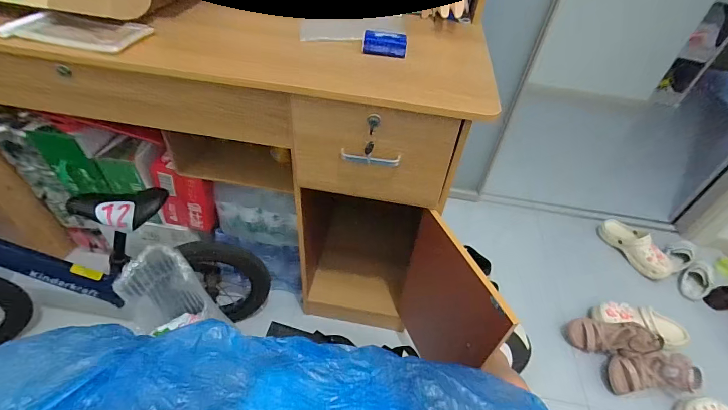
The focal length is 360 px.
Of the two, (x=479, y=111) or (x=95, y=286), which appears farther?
(x=95, y=286)

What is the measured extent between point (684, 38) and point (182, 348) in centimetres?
244.3

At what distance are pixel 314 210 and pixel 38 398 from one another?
695 mm

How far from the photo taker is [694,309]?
45.44 inches

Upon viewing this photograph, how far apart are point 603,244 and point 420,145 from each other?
3.464ft

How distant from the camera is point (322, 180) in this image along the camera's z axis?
64.7 centimetres

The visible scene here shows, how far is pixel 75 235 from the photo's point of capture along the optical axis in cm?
103.5

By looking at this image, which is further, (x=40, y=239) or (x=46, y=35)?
(x=40, y=239)

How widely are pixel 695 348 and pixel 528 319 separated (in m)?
0.482

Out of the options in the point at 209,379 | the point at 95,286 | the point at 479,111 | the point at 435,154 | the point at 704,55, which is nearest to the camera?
the point at 209,379

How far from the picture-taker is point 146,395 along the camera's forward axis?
0.396 m

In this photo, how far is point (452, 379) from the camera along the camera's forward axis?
1.485ft

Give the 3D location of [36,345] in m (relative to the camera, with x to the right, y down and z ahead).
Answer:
(-0.385, 0.165, 0.422)

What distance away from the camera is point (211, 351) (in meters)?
0.432

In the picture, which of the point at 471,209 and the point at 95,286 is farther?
the point at 471,209

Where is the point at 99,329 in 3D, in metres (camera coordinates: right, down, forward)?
(-0.361, 0.170, 0.490)

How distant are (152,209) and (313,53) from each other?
0.447 m

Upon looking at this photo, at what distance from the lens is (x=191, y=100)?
1.970 ft

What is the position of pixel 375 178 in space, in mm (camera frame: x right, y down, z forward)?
(21, -47, 639)

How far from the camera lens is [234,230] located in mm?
929

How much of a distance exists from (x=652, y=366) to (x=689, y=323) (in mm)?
384

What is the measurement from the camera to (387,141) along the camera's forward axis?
570mm

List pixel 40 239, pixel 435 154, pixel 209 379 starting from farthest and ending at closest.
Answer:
pixel 40 239, pixel 435 154, pixel 209 379
